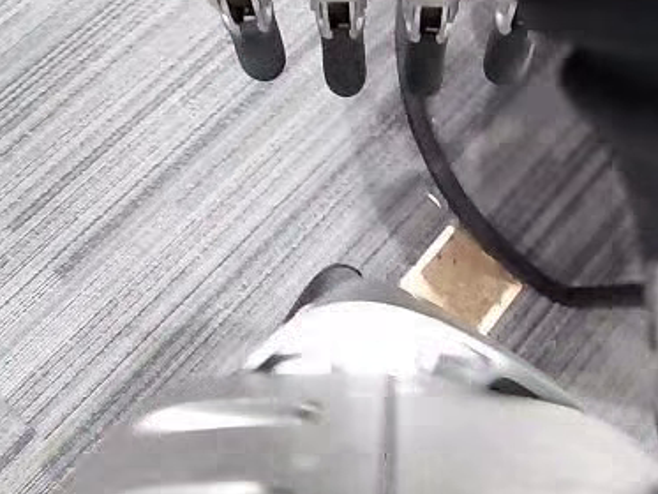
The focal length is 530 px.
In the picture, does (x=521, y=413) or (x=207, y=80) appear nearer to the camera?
(x=521, y=413)

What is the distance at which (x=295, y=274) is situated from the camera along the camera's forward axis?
567 mm

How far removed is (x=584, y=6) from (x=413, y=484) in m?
0.105

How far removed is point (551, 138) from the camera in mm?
574

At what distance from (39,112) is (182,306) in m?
0.246

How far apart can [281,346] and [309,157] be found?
0.391 m

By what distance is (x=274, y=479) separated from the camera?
13.5 cm

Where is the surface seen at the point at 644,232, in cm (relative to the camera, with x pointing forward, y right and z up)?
(7.4, 4.7, 0.2)

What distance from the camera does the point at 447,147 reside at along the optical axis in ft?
1.890

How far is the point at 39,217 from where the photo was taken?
572 millimetres

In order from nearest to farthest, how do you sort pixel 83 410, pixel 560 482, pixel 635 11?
pixel 635 11 → pixel 560 482 → pixel 83 410

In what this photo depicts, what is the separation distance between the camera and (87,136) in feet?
1.896

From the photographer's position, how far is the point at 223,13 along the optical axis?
14.1 cm

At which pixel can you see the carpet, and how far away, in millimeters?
(0,129), 578 millimeters

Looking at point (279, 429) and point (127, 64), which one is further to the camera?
point (127, 64)

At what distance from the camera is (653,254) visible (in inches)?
2.91

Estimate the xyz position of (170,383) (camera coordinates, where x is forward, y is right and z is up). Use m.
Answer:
(0.560, -0.153, -0.133)

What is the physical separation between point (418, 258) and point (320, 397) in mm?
411
